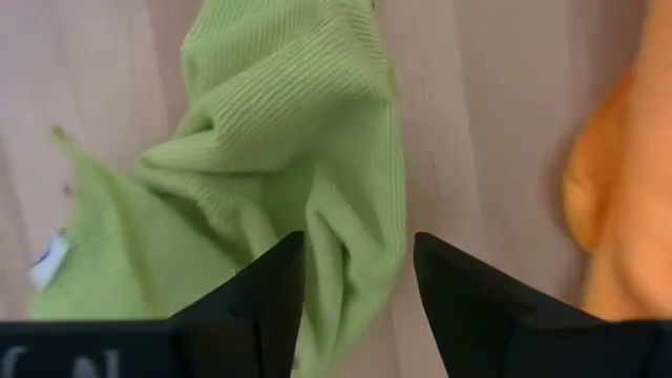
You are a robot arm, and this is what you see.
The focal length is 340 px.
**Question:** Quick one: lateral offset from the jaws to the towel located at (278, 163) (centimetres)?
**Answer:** Left 3.3 cm

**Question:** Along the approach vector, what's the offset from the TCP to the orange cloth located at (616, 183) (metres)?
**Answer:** About 0.027 m

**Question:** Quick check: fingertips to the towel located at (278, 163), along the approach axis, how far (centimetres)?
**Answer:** About 2.9 cm

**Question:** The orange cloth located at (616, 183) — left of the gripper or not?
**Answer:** Nope

